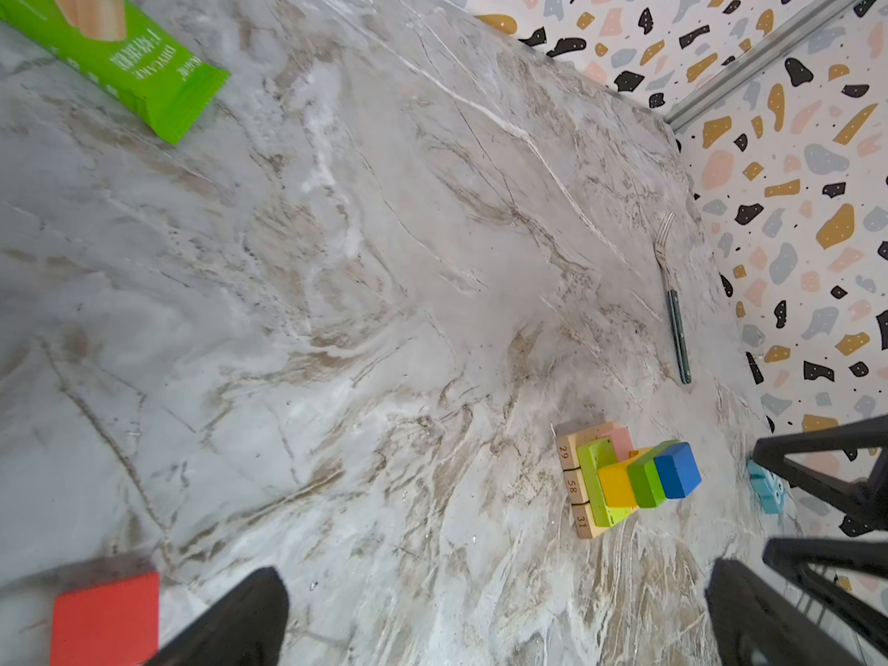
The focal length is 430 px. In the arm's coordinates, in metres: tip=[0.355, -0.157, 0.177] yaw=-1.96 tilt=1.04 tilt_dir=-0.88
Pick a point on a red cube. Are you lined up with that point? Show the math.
Red cube: at (102, 631)
Spot straight below the gripper: (283, 569)
Offset right in the image ≈ -0.064 m
Offset up in the image ≈ -0.017 m
Image right, in the arm's axes = (cos(yaw), sin(yaw)) = (cos(-1.96), sin(-1.96)) = (-0.379, -0.925)
Image up, in the arm's axes = (-sin(yaw), cos(yaw)) = (0.925, -0.379)
Move = offset right · image right + offset up · image up = -0.064 · (-0.379, -0.925) + (-0.017) · (0.925, -0.379) = (0.009, 0.066) m
Target = tip + move = (0.355, -0.157) + (0.009, 0.066) = (0.364, -0.091) m
Distance to move = √(0.009² + 0.066²) = 0.067 m
Lined up (within 0.02 m)? 0.067 ≥ 0.02, so no
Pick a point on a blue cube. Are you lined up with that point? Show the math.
Blue cube: at (677, 470)
Spot straight below the gripper: (283, 569)
Offset right in the image ≈ 0.229 m
Offset up in the image ≈ 0.053 m
Image right, in the arm's axes = (cos(yaw), sin(yaw)) = (cos(-1.96), sin(-1.96)) = (-0.379, -0.925)
Image up, in the arm's axes = (-sin(yaw), cos(yaw)) = (0.925, -0.379)
Move = offset right · image right + offset up · image up = 0.229 · (-0.379, -0.925) + 0.053 · (0.925, -0.379) = (-0.038, -0.232) m
Target = tip + move = (0.355, -0.157) + (-0.038, -0.232) = (0.317, -0.389) m
Distance to move = √((-0.038)² + (-0.232)²) = 0.235 m
Lined up (within 0.02 m)? 0.235 ≥ 0.02, so no
